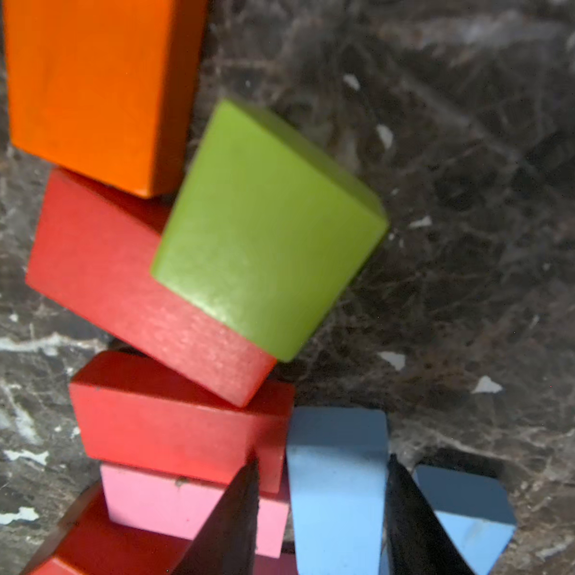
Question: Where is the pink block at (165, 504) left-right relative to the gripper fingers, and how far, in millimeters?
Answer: left 51 millimeters

